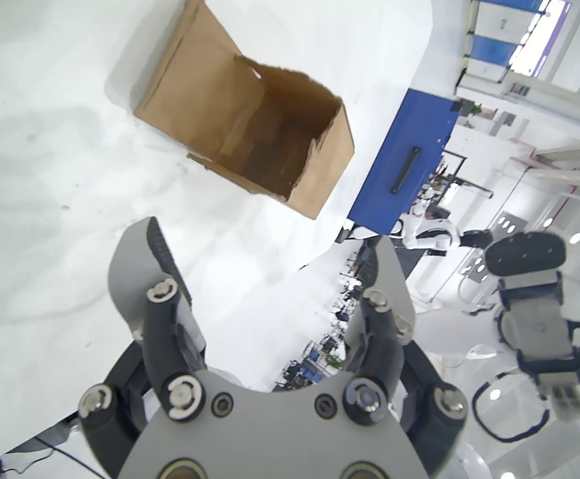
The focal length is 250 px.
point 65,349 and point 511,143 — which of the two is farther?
point 511,143

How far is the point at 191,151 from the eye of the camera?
180 mm

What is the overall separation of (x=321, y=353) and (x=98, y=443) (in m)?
8.51

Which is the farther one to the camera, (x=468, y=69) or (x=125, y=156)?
(x=468, y=69)

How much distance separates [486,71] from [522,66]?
620 millimetres

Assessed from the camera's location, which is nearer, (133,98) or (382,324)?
(382,324)

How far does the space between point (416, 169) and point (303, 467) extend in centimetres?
77.2

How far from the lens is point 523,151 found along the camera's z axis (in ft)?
19.44

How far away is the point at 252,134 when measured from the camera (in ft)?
0.75

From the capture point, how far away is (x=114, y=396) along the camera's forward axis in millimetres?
68

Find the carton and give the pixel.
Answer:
[210,87]

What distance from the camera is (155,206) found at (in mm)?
178

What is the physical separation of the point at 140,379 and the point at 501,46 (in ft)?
21.26

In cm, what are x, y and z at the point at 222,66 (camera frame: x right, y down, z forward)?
(-4.7, -12.2, 16.3)

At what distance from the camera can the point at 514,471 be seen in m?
4.28

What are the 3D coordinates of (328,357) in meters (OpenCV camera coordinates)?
(1.200, 3.701, 7.757)

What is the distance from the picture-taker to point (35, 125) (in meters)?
0.10

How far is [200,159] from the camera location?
0.19 m
